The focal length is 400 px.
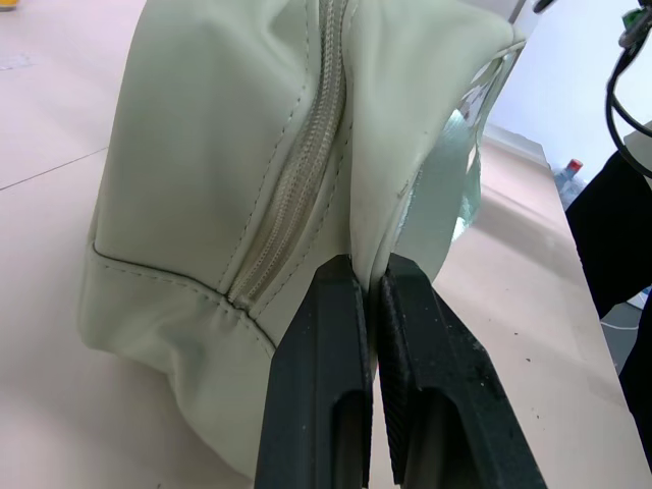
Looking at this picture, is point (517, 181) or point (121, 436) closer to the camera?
point (121, 436)

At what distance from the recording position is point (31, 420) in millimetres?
140

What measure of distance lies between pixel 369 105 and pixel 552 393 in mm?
232

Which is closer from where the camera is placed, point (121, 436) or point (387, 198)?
point (387, 198)

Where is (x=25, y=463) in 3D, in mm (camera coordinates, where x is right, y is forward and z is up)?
(-101, 131, -73)

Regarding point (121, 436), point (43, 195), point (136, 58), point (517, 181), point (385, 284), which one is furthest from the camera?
point (517, 181)

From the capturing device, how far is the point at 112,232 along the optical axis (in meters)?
0.115

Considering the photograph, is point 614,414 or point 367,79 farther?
point 614,414

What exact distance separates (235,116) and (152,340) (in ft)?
0.266

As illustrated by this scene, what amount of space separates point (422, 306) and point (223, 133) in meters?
0.067

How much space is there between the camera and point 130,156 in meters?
0.105

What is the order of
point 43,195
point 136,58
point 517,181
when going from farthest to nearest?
point 517,181
point 43,195
point 136,58

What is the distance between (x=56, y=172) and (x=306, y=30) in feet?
0.729

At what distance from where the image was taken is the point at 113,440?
141 millimetres

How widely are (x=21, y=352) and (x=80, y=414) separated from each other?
0.038 metres

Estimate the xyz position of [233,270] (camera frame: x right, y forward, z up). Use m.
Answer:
(-0.027, 0.113, -0.007)

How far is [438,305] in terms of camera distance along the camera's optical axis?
0.069m

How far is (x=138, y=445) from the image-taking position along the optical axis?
141 millimetres

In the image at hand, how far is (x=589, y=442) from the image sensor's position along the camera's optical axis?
22.1cm

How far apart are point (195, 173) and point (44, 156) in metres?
0.214

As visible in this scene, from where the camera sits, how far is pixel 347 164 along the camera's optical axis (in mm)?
96

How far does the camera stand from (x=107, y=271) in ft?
0.395

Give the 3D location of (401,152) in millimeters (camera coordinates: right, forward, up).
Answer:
(15, 82, 19)
